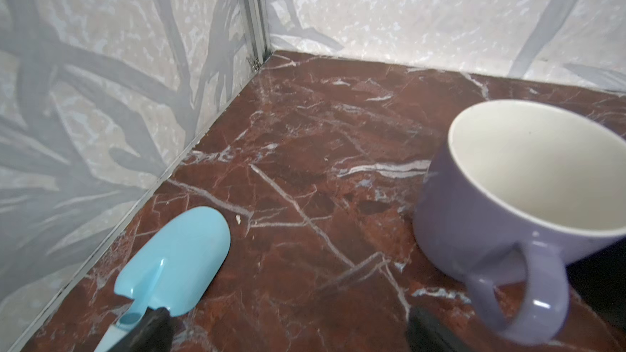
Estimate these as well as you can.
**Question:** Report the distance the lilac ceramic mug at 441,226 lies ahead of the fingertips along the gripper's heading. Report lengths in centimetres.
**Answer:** 6.2cm

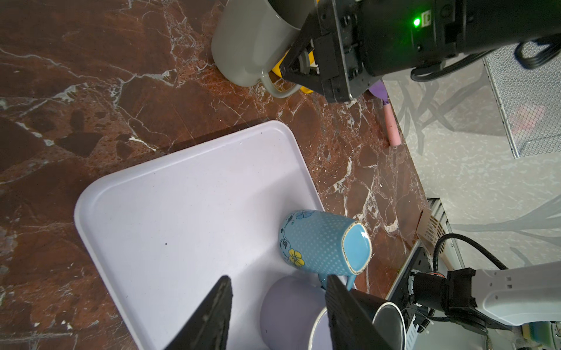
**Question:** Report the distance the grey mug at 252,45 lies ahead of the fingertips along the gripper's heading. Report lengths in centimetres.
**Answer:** 18.5cm

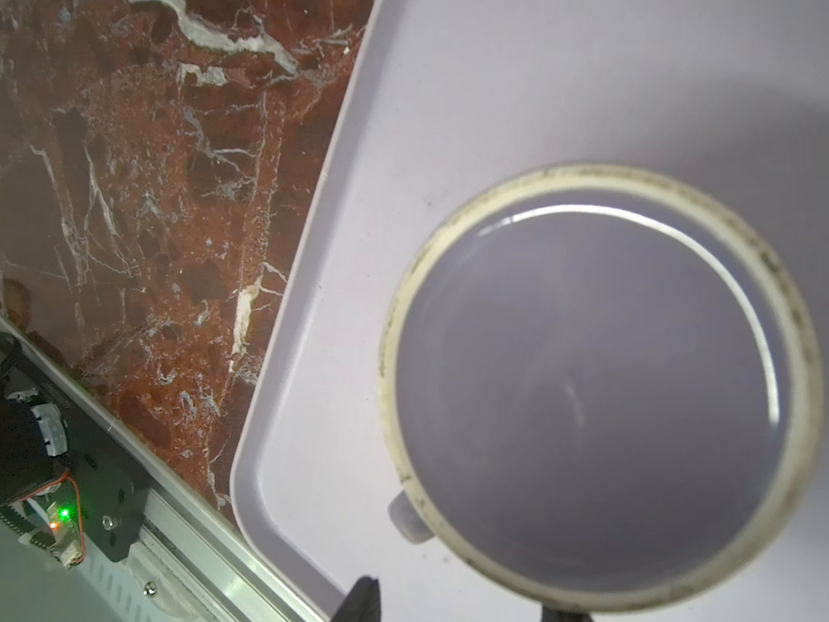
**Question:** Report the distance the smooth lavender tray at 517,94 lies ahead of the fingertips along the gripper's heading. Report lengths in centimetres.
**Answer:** 11.3cm

